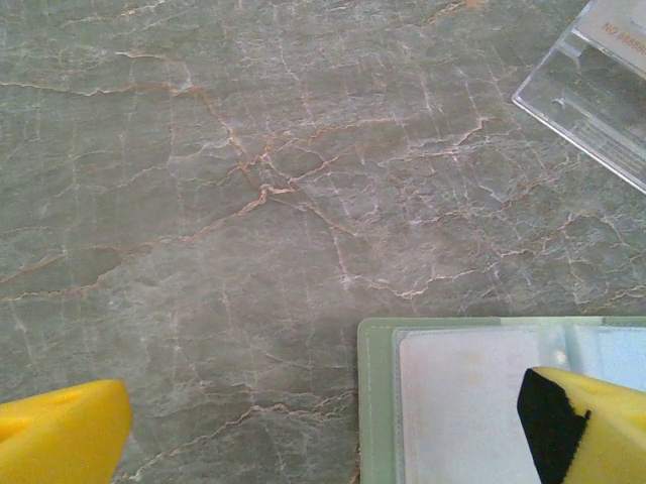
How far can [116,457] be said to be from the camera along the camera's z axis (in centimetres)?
9.0

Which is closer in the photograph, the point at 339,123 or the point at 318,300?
the point at 318,300

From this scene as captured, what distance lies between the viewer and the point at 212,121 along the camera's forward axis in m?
0.185

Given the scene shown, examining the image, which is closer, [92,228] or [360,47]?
[92,228]

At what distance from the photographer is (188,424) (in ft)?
0.497

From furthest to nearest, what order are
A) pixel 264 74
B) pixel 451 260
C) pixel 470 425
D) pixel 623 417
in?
1. pixel 264 74
2. pixel 451 260
3. pixel 470 425
4. pixel 623 417

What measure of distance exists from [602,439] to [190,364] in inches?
5.30

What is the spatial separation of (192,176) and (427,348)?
12.3cm

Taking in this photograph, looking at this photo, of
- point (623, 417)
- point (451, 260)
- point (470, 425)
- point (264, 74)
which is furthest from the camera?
point (264, 74)

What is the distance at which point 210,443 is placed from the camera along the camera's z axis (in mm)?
150

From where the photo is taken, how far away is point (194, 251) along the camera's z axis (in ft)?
0.553

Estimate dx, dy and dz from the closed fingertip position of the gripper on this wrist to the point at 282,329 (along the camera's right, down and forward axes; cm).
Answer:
(-1.6, 0.0, 6.7)

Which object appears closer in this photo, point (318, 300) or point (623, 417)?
point (623, 417)

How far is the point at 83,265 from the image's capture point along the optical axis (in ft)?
0.546

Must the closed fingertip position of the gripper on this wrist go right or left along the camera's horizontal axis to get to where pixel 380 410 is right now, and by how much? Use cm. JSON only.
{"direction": "right", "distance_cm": 2.2}

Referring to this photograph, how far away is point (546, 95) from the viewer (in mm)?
191

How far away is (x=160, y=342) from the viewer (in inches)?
6.26

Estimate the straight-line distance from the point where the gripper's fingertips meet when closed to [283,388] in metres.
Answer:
0.067

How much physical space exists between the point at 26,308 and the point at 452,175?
7.49 inches

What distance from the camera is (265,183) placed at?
0.581 ft

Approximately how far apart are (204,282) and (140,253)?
0.031m

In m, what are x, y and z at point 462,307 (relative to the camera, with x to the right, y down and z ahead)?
(0.060, 0.027, 0.164)

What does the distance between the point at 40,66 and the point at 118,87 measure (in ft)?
0.134

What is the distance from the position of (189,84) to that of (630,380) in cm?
22.7

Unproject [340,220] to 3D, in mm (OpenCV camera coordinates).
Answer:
(10, -10, 173)

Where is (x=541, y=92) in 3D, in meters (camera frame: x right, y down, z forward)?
(0.108, -0.073, 0.191)

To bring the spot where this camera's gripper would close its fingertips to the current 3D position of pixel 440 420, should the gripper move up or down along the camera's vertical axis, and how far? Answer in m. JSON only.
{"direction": "down", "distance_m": 0.031}
